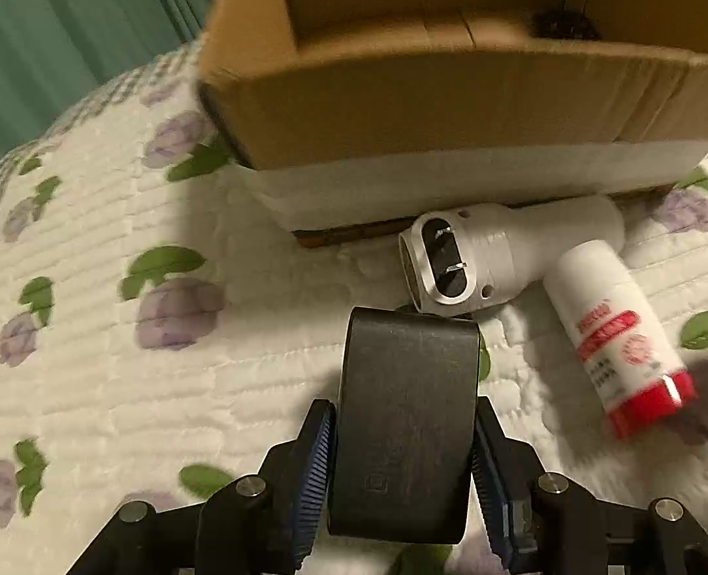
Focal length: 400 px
**Question:** Depth to the dark grey rounded case seen at x=404, y=423, please. (in inches)
**Answer:** 4.0

**Question:** Depth to point x=196, y=323, please. (in inches)
**Answer:** 7.3

**Question:** Depth to point x=673, y=123, please. (in inches)
**Answer:** 4.3

**Question:** Depth to the red cap seen at x=652, y=405, please. (in inches)
**Answer:** 4.3

**Question:** Depth to point x=653, y=109, please. (in inches)
**Answer:** 4.1

**Question:** Depth to the open cardboard box seen at x=479, y=103, please. (in inches)
**Answer:** 4.2

